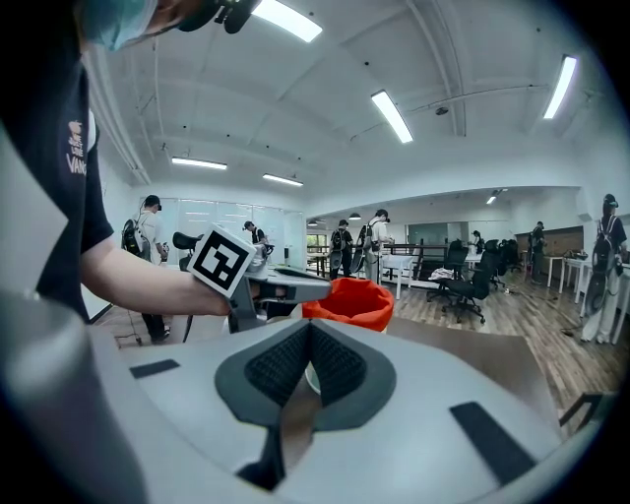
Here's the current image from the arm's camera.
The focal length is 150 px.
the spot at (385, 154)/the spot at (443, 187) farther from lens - the spot at (385, 154)
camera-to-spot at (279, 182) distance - 5.06 m
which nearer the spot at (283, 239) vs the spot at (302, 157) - the spot at (302, 157)
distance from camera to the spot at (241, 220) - 4.26 m
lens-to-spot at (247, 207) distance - 4.38 m
